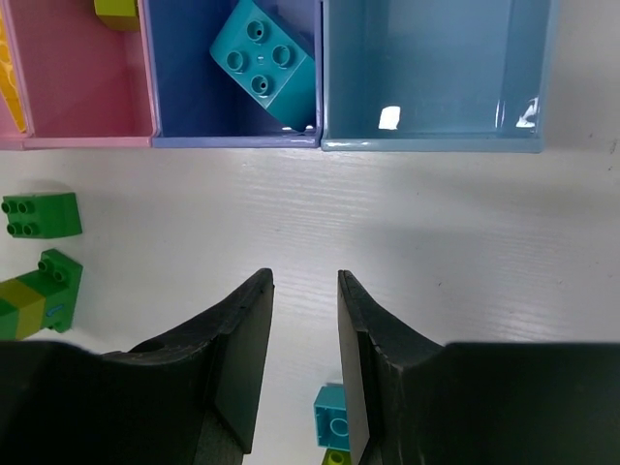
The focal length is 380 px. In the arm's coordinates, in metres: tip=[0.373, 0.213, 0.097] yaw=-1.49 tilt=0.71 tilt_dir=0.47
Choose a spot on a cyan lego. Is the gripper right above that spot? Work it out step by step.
Cyan lego: at (253, 48)
Spot straight below the gripper: (352, 234)
Gap right in the picture ≈ -0.038 m
Gap up in the picture ≈ 0.094 m
Picture right, in the arm's axes = (cos(yaw), sin(yaw)) = (cos(-1.49), sin(-1.49)) = (0.081, -0.997)
Picture up, in the arm's axes = (-sin(yaw), cos(yaw)) = (0.997, 0.081)
Move = gap right × picture right + gap up × picture up = -0.038 × (0.081, -0.997) + 0.094 × (0.997, 0.081) = (0.091, 0.045) m
New position = tip + move = (0.373, 0.213) + (0.091, 0.045) = (0.464, 0.258) m
Length of the move = √(0.091² + 0.045²) = 0.102 m
Lined up (within 0.02 m)? 0.102 ≥ 0.02, so no
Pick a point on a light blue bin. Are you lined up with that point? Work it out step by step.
Light blue bin: at (424, 75)
Spot straight below the gripper: (352, 234)
Gap right in the picture ≈ 0.036 m
Gap up in the picture ≈ 0.085 m
Picture right, in the arm's axes = (cos(yaw), sin(yaw)) = (cos(-1.49), sin(-1.49)) = (0.081, -0.997)
Picture up, in the arm's axes = (-sin(yaw), cos(yaw)) = (0.997, 0.081)
Move = gap right × picture right + gap up × picture up = 0.036 × (0.081, -0.997) + 0.085 × (0.997, 0.081) = (0.088, -0.029) m
New position = tip + move = (0.373, 0.213) + (0.088, -0.029) = (0.461, 0.184) m
Length of the move = √(0.088² + (-0.029)²) = 0.093 m
Lined up (within 0.02 m)? 0.093 ≥ 0.02, so no
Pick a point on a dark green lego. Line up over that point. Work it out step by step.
Dark green lego: at (37, 215)
Spot straight below the gripper: (352, 234)
Gap right in the picture ≈ -0.222 m
Gap up in the picture ≈ 0.003 m
Picture right, in the arm's axes = (cos(yaw), sin(yaw)) = (cos(-1.49), sin(-1.49)) = (0.081, -0.997)
Picture up, in the arm's axes = (-sin(yaw), cos(yaw)) = (0.997, 0.081)
Move = gap right × picture right + gap up × picture up = -0.222 × (0.081, -0.997) + 0.003 × (0.997, 0.081) = (-0.015, 0.222) m
New position = tip + move = (0.373, 0.213) + (-0.015, 0.222) = (0.358, 0.435) m
Length of the move = √((-0.015)² + 0.222²) = 0.223 m
Lined up to begin with (within 0.02 m)? 0.223 ≥ 0.02, so no
